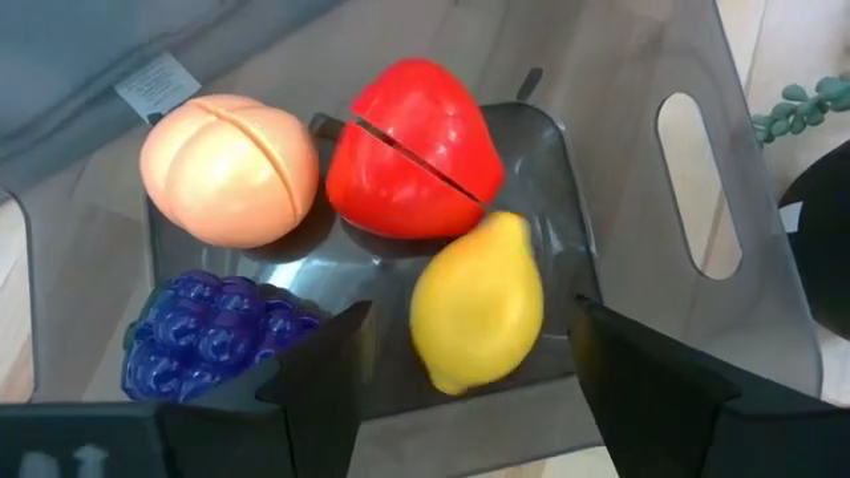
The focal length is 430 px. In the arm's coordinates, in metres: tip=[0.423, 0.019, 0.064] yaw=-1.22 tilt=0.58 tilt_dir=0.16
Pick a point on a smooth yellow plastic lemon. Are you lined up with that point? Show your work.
Smooth yellow plastic lemon: pixel (476, 304)
Going straight down, the gripper lands at: (454, 322)
Error right in the image ≈ 0.006 m
Error up in the image ≈ 0.005 m
Image right, in the arm's axes = (cos(yaw), sin(yaw)) = (cos(-1.22), sin(-1.22)) = (0.344, -0.939)
Image up, in the arm's axes = (-sin(yaw), cos(yaw)) = (0.939, 0.344)
Move = error right × image right + error up × image up = 0.006 × (0.344, -0.939) + 0.005 × (0.939, 0.344) = (0.007, -0.004) m
New position = tip + move = (0.423, 0.019) + (0.007, -0.004) = (0.430, 0.015) m
Distance to move = √(0.007² + (-0.004)²) = 0.008 m
Lined up (within 0.02 m)? 0.008 < 0.02, so yes
